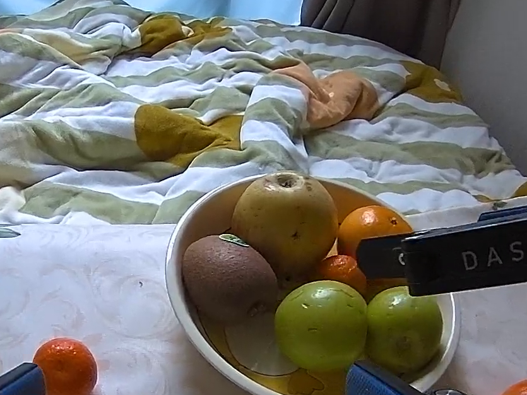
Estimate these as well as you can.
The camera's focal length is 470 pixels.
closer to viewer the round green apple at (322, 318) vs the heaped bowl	The round green apple.
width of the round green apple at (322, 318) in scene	5.2 cm.
